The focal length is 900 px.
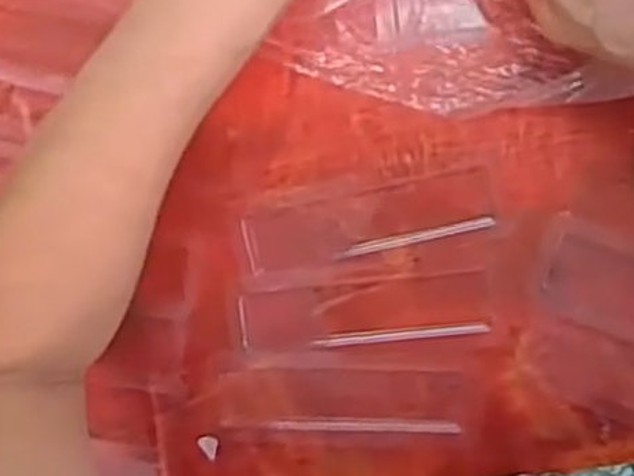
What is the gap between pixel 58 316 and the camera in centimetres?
35.3

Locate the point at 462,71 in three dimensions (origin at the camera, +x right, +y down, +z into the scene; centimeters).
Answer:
(7.2, -8.2, 44.0)

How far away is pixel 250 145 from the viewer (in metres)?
0.452

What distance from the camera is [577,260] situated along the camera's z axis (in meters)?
0.444

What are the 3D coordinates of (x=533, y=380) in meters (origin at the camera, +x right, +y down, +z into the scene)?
(0.109, 0.072, 0.450)

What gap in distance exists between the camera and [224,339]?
459mm

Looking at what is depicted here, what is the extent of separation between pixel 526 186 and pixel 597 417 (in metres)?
0.123

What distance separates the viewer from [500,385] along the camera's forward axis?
1.479ft

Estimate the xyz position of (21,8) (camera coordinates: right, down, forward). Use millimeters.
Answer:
(-148, -115, 456)

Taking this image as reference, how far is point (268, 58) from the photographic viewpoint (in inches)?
17.61

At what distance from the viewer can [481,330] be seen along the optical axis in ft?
1.468

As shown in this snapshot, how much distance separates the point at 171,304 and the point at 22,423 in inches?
4.79

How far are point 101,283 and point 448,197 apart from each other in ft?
0.581

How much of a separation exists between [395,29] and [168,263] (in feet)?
0.531

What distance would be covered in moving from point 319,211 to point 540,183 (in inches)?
4.38

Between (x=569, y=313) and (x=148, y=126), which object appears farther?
(x=569, y=313)

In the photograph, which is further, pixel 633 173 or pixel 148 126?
pixel 633 173

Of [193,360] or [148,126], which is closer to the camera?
[148,126]

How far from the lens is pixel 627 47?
0.365 metres

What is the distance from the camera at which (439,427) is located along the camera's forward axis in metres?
0.455

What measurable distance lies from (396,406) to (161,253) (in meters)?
0.143
